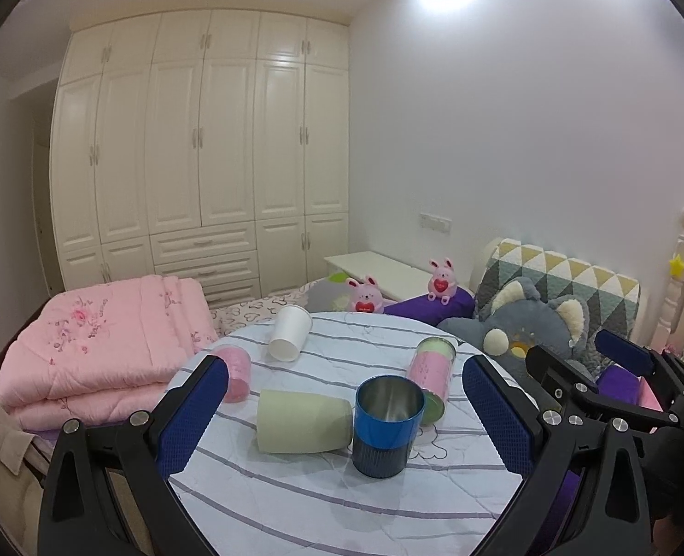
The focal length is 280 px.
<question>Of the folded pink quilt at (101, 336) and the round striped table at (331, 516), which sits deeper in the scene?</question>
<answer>The folded pink quilt.</answer>
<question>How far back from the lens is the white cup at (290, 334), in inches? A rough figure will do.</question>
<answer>18 inches.</answer>
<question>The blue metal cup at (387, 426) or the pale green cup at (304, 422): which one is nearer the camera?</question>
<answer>The blue metal cup.</answer>
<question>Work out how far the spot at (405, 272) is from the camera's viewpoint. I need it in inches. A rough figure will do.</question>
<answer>65 inches.</answer>
